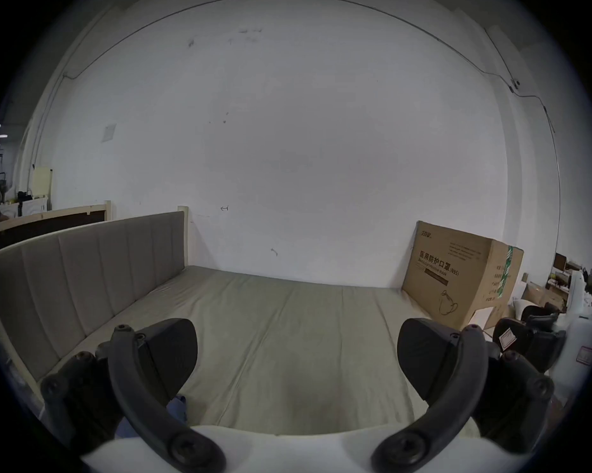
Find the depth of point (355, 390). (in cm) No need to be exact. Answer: Somewhere near 36 centimeters.
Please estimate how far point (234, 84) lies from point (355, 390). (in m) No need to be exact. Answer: Just about 1.61 meters.
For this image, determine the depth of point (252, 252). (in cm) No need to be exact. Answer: Estimated at 108 centimeters.
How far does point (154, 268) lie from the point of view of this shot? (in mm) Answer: Point (154, 268) sits about 708 millimeters away.
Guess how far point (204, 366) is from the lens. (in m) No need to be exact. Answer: About 0.39 meters from the camera.
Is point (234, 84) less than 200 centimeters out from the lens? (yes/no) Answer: yes
